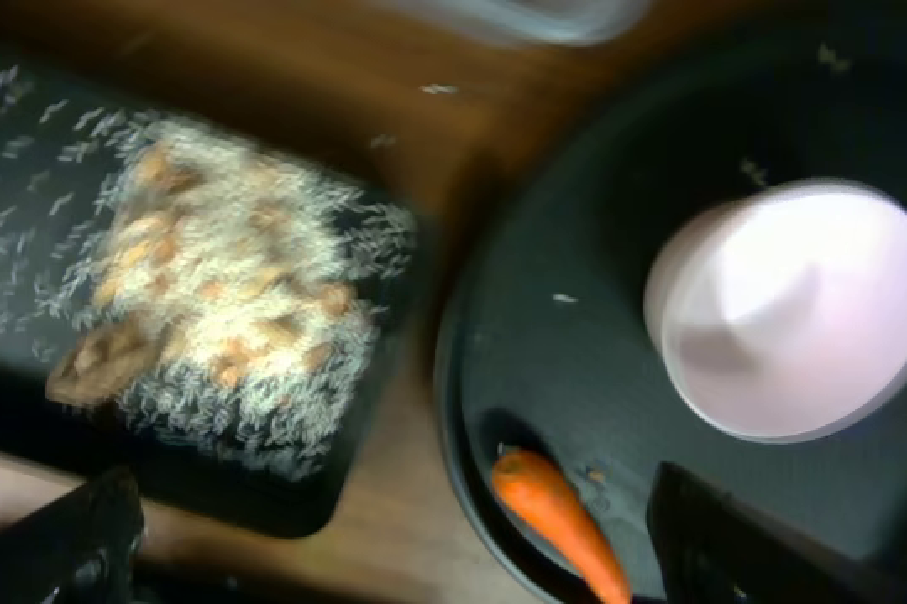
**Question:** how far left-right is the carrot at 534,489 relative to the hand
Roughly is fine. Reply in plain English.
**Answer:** To line the gripper up with the carrot at 534,489, it needs to move 7 cm right.

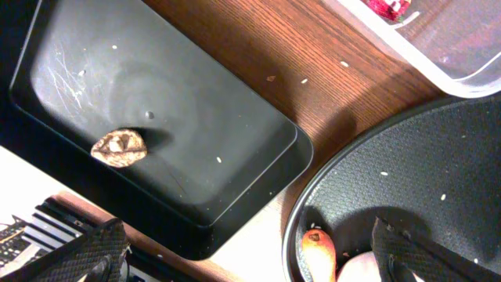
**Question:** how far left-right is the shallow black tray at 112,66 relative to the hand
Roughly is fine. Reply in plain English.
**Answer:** To line the gripper up with the shallow black tray at 112,66, it needs to move 13 cm left.

